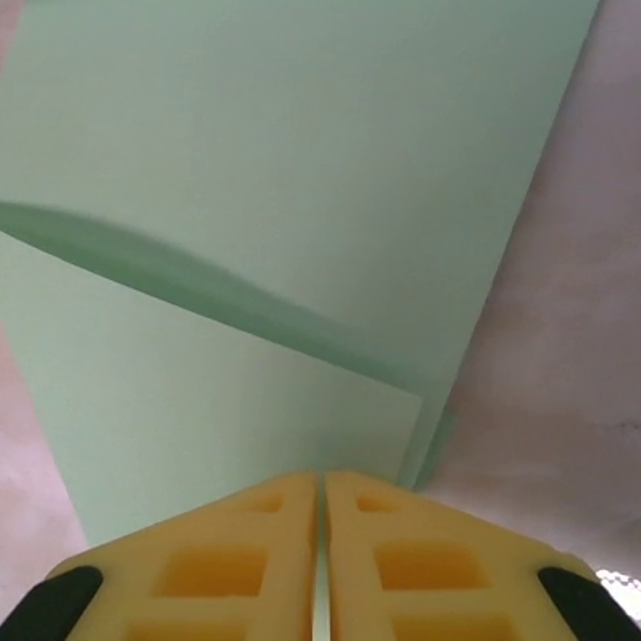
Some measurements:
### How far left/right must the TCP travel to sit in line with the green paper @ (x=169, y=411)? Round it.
left: 1in

